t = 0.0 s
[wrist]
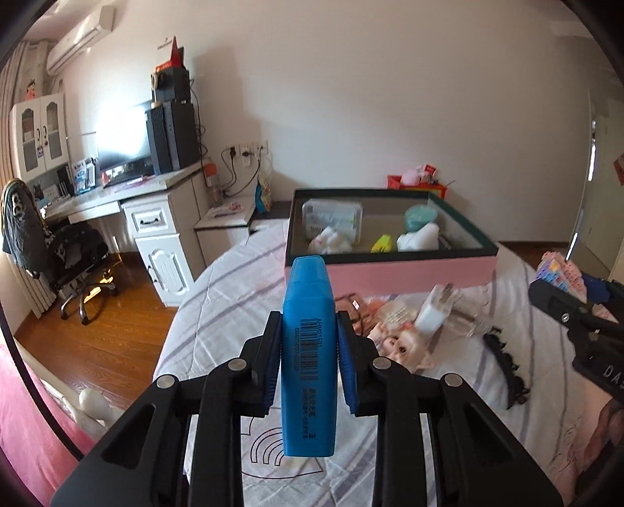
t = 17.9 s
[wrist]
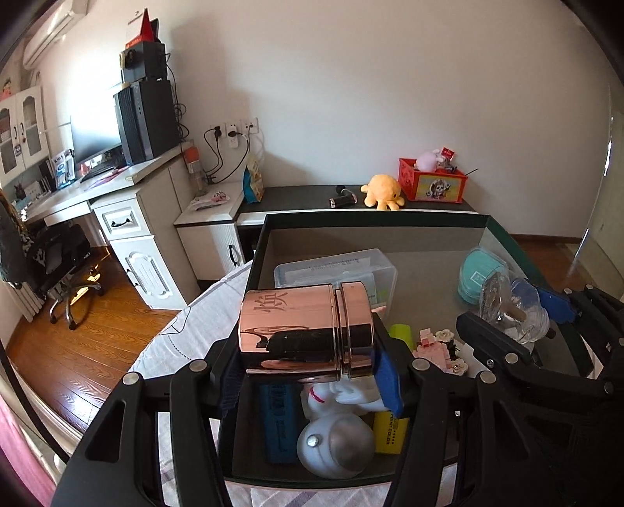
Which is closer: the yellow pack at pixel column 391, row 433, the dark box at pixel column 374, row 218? the yellow pack
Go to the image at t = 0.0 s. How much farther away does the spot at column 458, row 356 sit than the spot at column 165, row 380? approximately 0.123 m
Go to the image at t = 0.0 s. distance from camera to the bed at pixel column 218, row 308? approximately 0.255 m
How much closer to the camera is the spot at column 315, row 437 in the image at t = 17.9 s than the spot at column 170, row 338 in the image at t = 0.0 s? 0.124 m
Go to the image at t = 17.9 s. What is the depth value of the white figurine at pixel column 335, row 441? approximately 0.095 m
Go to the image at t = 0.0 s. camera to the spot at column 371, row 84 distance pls approximately 1.098 m
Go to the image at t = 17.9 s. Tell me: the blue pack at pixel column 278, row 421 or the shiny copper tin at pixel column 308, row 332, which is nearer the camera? the shiny copper tin
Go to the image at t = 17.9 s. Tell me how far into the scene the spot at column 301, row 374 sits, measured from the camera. approximately 0.094 m
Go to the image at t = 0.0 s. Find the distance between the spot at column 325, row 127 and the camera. approximately 1.243 m
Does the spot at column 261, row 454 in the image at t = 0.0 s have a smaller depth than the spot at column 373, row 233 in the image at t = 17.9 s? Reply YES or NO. YES
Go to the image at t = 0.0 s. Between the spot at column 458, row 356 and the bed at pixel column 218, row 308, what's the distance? approximately 0.259 m
